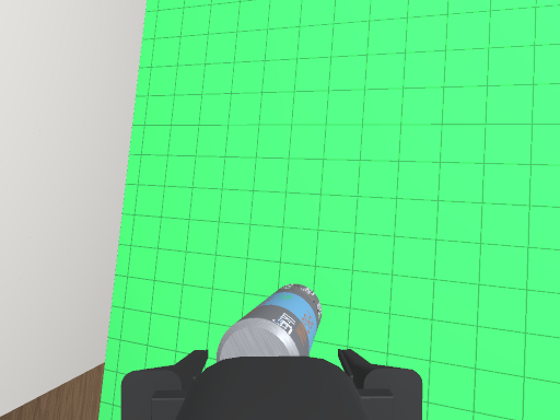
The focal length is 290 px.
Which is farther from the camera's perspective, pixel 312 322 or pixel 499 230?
pixel 499 230

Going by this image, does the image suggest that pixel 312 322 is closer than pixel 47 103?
Yes

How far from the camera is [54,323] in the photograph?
1.918 ft

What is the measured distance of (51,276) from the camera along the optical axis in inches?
22.60

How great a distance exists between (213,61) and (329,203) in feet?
0.71

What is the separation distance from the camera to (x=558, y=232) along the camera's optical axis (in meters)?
0.25

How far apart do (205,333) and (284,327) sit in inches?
7.11

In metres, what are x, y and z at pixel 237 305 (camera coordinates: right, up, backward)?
(-0.045, -0.103, -0.316)

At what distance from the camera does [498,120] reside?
0.27m

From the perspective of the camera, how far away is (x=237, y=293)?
1.041 feet

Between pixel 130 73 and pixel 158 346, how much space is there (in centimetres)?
67.9

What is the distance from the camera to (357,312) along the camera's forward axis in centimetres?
28.8

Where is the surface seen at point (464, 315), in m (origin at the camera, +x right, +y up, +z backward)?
(0.167, -0.095, -0.266)

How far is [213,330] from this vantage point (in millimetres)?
320

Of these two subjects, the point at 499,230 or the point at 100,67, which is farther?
the point at 100,67

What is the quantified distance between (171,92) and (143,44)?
0.08 m

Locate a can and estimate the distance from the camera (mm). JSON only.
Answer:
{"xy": [276, 326], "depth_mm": 174}

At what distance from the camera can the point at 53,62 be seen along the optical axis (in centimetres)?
54.9
